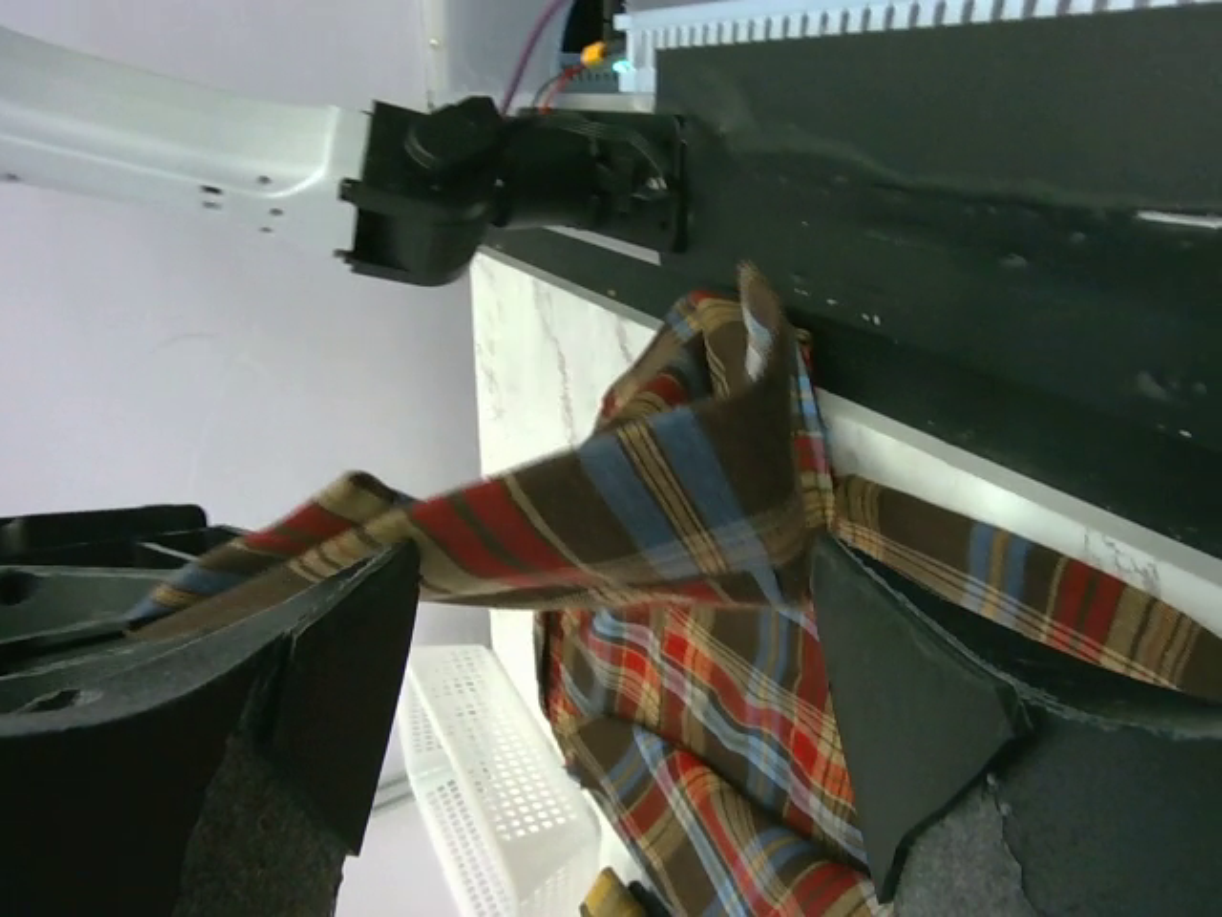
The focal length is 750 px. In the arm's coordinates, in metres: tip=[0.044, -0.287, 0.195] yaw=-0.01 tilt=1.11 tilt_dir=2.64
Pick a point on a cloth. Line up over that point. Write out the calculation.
Cloth: pixel (669, 530)
Going straight down, the gripper lands at: (613, 554)
Gap right in the picture ≈ 0.006 m
Gap up in the picture ≈ 0.006 m
Picture right, in the arm's axes = (cos(yaw), sin(yaw)) = (cos(-0.01), sin(-0.01)) = (1.000, -0.010)
Picture up, in the arm's axes = (-sin(yaw), cos(yaw)) = (0.010, 1.000)
Move = gap right * picture right + gap up * picture up = 0.006 * (1.000, -0.010) + 0.006 * (0.010, 1.000) = (0.006, 0.006) m
Target = tip + move = (0.044, -0.287) + (0.006, 0.006) = (0.050, -0.281) m
Length of the move = sqrt(0.006^2 + 0.006^2) = 0.008 m
Lined up before the move (within 0.02 m)? 0.008 < 0.02, so yes
